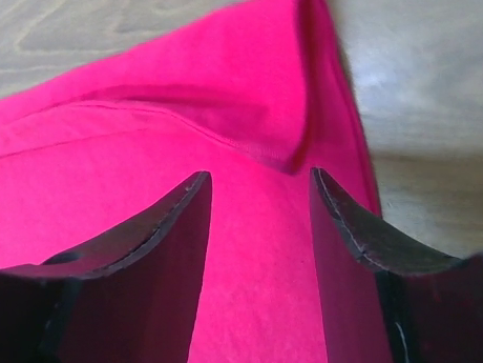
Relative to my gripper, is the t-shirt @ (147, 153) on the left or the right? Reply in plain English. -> Left, as far as I can tell.
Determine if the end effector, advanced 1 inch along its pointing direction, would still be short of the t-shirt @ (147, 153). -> yes
